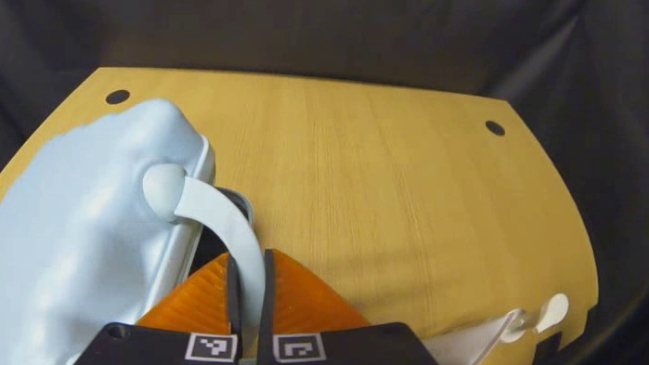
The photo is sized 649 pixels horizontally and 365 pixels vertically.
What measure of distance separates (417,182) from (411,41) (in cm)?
34.8

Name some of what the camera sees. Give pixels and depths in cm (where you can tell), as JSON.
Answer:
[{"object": "pale blue suitcase", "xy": [81, 247]}, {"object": "wooden desk", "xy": [388, 201], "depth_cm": 44.0}]

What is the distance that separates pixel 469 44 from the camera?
1.814 ft

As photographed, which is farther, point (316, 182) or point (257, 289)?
point (316, 182)

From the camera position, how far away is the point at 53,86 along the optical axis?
501 mm

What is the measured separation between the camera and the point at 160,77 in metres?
0.554

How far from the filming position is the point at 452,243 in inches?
15.87

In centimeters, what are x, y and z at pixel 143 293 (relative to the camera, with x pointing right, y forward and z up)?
(-8.2, 11.6, -6.6)

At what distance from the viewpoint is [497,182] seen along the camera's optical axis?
49.7cm

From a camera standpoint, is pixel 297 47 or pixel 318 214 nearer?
pixel 318 214

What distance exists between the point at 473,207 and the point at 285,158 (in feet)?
1.068

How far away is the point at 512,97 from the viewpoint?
0.674 meters

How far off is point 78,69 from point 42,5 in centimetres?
22.0

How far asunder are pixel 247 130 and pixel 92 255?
1.367 ft

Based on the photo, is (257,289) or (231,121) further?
(231,121)

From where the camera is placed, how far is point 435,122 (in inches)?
23.22

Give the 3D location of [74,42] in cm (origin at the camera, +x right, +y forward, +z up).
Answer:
(-55.0, 41.5, 34.0)

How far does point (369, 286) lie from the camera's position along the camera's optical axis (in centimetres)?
34.7
